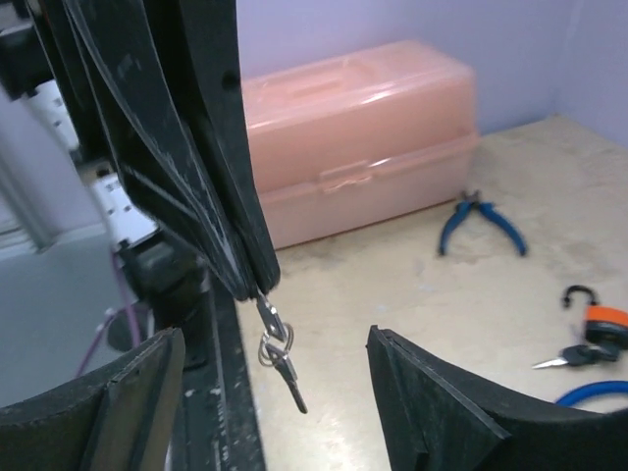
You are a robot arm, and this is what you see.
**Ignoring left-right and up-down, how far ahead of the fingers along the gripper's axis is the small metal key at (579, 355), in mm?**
159 mm

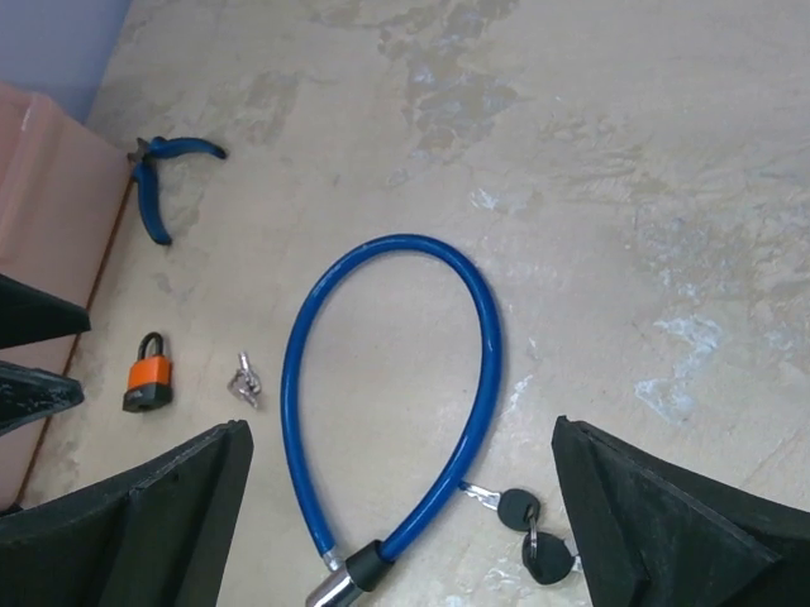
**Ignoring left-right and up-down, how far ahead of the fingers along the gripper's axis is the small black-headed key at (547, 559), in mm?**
39 mm

